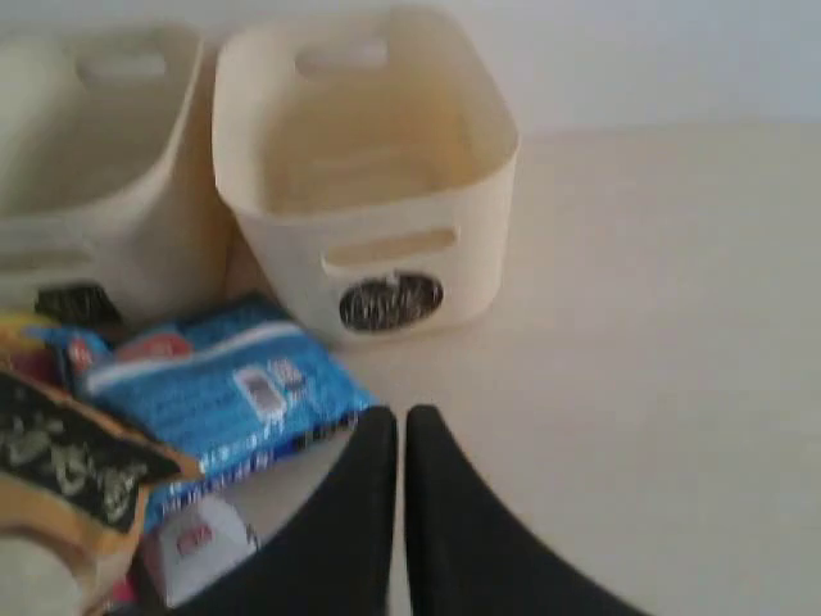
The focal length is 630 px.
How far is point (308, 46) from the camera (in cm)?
51.1
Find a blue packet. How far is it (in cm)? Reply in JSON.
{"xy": [232, 385], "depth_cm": 35.3}
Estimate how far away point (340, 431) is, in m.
0.401
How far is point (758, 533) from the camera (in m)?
0.341
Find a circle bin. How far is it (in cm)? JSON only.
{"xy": [366, 137], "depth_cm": 57.4}
